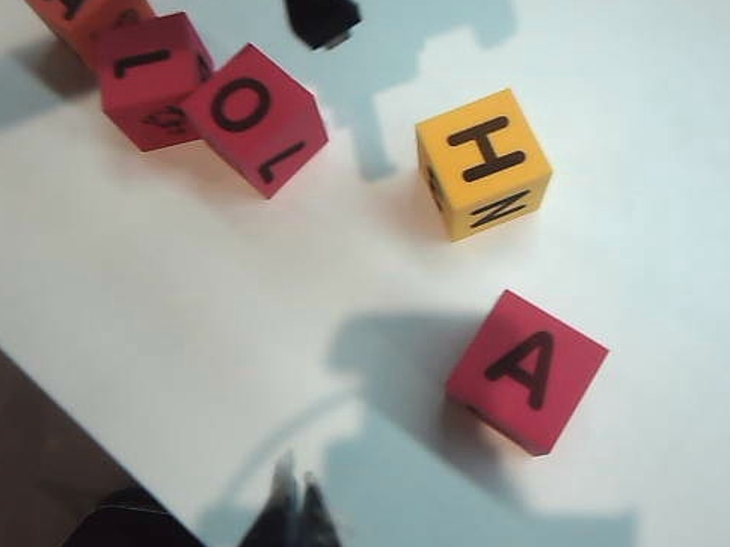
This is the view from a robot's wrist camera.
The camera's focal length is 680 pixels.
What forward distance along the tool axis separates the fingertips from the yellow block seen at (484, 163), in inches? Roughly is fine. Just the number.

9

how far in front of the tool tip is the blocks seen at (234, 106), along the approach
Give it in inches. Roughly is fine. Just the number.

11

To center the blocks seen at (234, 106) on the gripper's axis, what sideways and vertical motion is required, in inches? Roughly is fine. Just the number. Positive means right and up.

(-2, -2)

